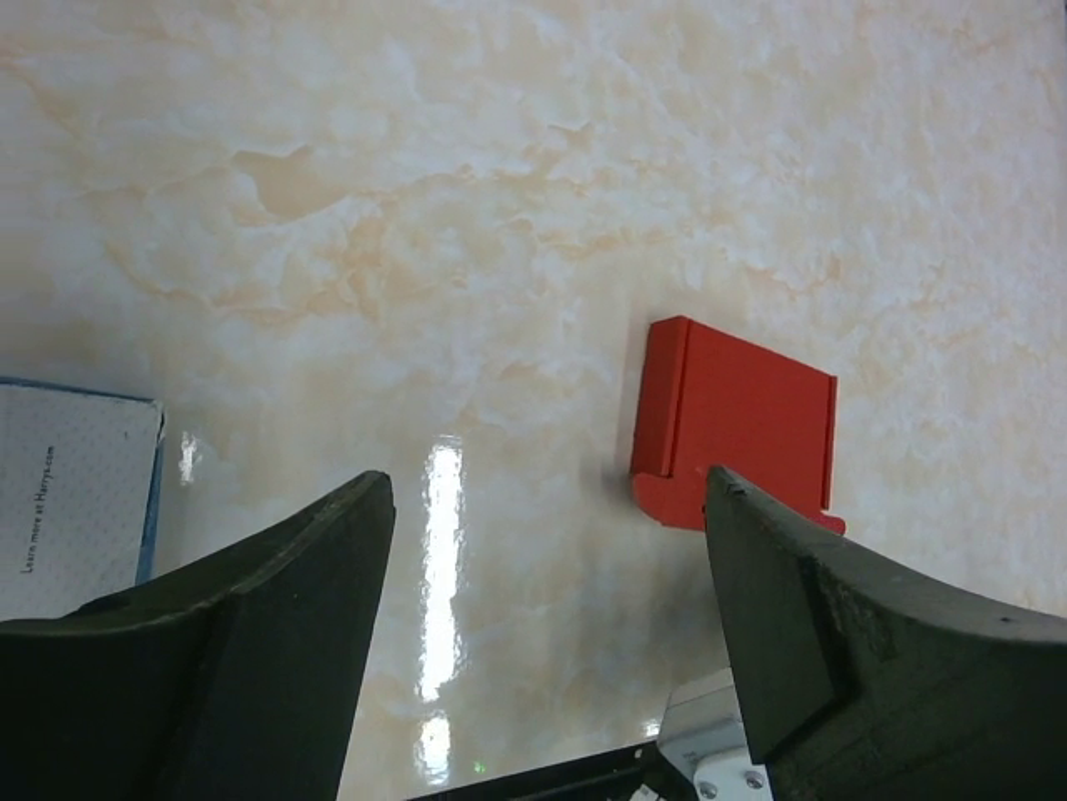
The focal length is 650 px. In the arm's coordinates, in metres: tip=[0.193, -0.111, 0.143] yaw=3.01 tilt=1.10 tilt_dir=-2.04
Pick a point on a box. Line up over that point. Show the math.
Box: pixel (79, 449)
Spot straight below the gripper: (370, 487)
Error right in the picture ≈ -0.096 m
Error up in the picture ≈ 0.010 m
Picture right, in the arm's axes = (cos(yaw), sin(yaw)) = (cos(3.01), sin(3.01)) = (-0.991, 0.131)
Picture up, in the arm's axes = (-sin(yaw), cos(yaw)) = (-0.131, -0.991)
Move = error right × picture right + error up × picture up = -0.096 × (-0.991, 0.131) + 0.010 × (-0.131, -0.991) = (0.094, -0.022) m
Goal = tip + move = (0.193, -0.111) + (0.094, -0.022) = (0.287, -0.133) m
Distance to move = √(0.094² + (-0.022)²) = 0.097 m
Already lined up (within 0.02 m)? 0.097 ≥ 0.02, so no
